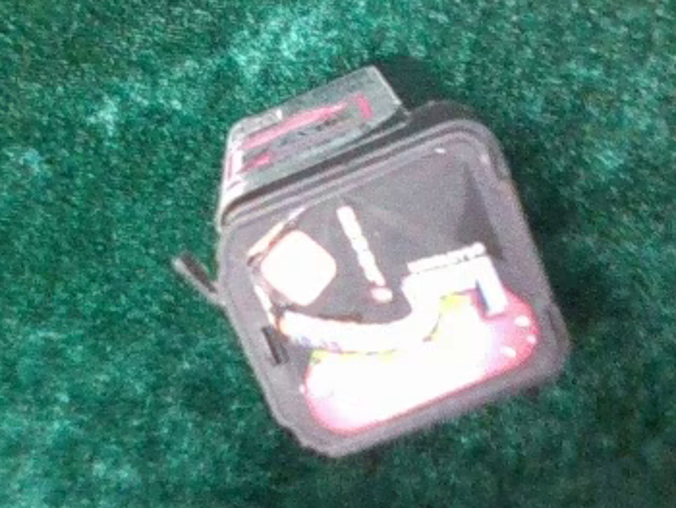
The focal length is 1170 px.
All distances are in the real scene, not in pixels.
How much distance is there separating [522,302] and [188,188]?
0.096 meters

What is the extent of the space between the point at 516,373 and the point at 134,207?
103mm

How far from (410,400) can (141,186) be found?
0.094 meters

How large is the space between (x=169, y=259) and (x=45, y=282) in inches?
1.06

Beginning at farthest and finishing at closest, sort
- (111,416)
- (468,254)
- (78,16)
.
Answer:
(111,416) > (78,16) > (468,254)

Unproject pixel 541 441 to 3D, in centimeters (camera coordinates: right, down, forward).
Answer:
(4.5, 4.2, 26.2)

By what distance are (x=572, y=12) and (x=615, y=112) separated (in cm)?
2.2

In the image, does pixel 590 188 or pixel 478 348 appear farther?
pixel 590 188

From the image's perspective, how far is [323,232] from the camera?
0.537ft

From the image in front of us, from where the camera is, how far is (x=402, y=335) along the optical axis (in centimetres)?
16.8

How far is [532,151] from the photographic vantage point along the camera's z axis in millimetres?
245

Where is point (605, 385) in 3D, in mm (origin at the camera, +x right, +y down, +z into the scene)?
(58, 29, 260)

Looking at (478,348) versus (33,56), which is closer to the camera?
(478,348)

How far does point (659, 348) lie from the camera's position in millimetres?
258

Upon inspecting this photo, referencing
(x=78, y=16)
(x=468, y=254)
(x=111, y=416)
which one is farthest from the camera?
(x=111, y=416)

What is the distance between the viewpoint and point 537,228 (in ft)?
0.817

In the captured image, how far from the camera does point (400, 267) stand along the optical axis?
16.5 cm

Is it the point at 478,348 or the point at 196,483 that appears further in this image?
the point at 196,483

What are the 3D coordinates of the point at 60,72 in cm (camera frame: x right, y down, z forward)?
(-5.5, -3.6, 23.4)

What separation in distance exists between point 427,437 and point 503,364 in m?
0.093

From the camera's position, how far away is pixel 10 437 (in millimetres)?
255

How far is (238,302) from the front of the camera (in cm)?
16.5

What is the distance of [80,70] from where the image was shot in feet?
0.768
